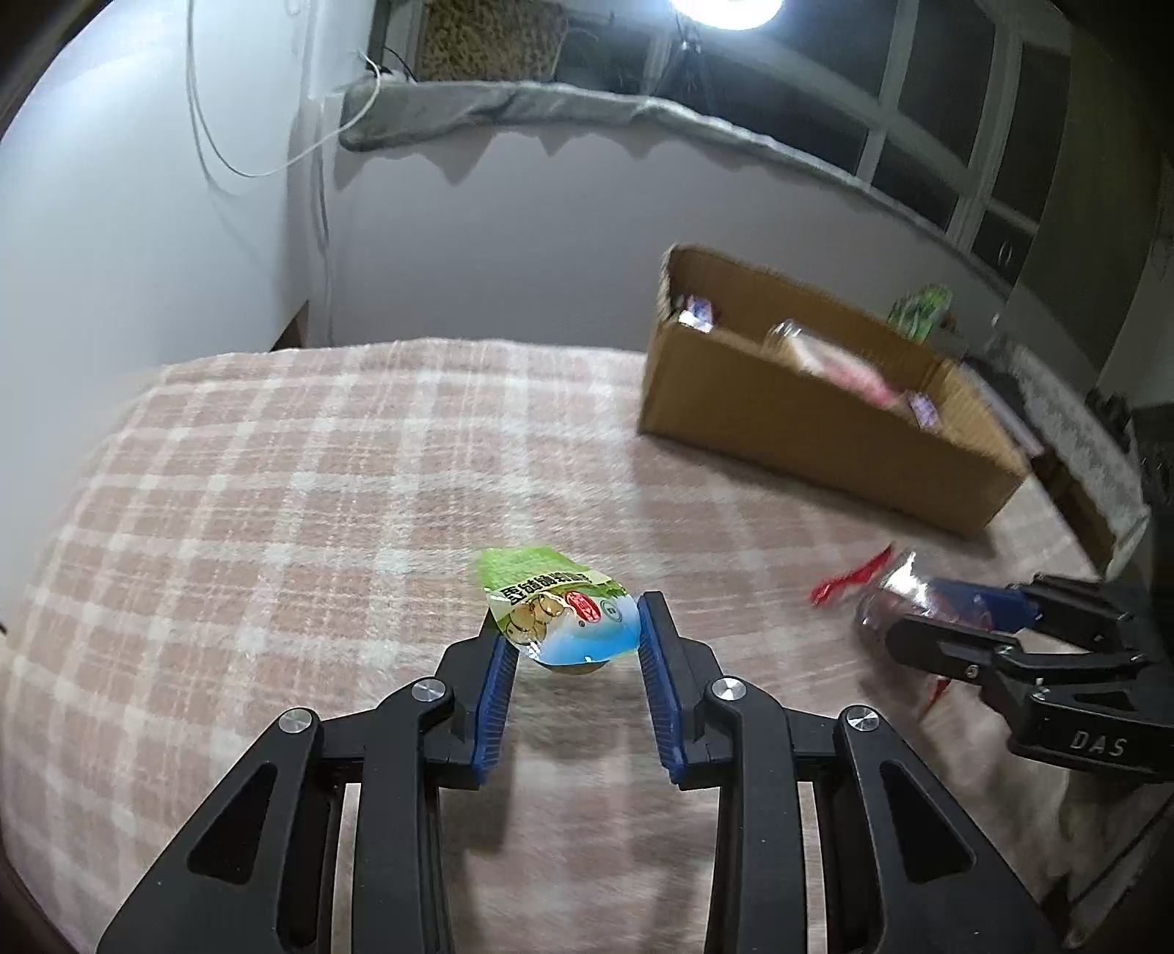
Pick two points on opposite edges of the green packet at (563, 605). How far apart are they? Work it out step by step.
Actual size ≈ 3.7 cm
Edges: (489, 609), (636, 602)
Apparent size = √((636 - 489)² + (609 - 602)²) = 147 px
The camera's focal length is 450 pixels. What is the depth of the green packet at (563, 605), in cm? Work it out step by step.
Distance from the camera = focal length · actual size / apparent size = 450 · 3.7 / 147 = 11.3 cm
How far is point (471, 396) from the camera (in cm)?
22.8
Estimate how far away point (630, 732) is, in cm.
12.7
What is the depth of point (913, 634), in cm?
12.2
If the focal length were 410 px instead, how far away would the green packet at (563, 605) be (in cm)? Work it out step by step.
Distance from the camera = focal length · actual size / apparent size = 410 · 3.7 / 147 = 10.3 cm
